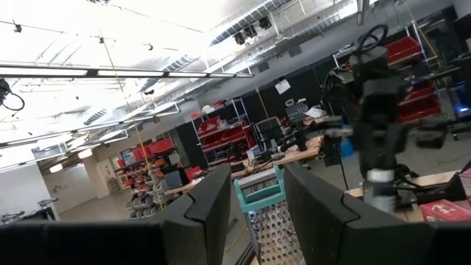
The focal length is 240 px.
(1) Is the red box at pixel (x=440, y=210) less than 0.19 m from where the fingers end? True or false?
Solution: false
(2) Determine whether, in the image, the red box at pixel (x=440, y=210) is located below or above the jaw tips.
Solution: below
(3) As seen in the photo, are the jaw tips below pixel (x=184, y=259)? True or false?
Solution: false
